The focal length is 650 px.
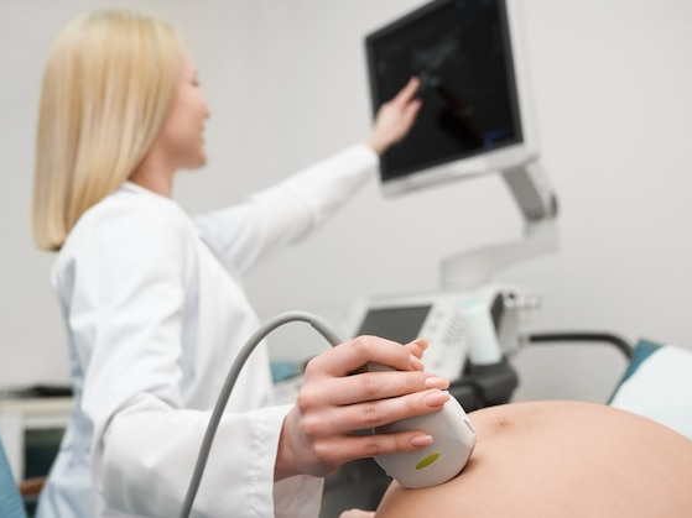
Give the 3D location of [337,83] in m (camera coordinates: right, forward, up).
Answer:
(-0.03, 2.48, 0.67)

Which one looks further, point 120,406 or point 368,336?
point 120,406

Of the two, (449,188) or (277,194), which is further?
(449,188)

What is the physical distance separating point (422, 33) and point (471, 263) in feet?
1.83

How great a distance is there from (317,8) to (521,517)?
93.9 inches

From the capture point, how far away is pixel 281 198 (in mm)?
1559

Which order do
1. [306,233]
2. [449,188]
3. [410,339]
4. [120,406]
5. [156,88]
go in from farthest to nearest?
[449,188]
[306,233]
[410,339]
[156,88]
[120,406]

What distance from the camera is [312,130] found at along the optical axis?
259 centimetres

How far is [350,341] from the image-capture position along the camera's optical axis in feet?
1.73

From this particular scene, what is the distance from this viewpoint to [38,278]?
2.86m

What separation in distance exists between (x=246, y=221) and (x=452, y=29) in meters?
0.63

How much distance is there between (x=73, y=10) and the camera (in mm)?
3015

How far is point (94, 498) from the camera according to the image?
0.95 m

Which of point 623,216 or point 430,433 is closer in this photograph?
point 430,433

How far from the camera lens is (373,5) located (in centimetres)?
229

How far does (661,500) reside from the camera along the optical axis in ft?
1.72

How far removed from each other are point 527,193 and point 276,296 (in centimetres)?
146

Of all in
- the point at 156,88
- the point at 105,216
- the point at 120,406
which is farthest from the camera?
the point at 156,88

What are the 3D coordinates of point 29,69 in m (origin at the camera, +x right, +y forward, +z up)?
(-1.40, 2.89, 0.84)

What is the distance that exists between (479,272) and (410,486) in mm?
1044

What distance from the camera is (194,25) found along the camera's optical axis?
128 inches

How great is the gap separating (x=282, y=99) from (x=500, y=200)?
4.03 feet

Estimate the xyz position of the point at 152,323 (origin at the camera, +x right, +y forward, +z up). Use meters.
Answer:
(-0.23, 0.77, -0.08)
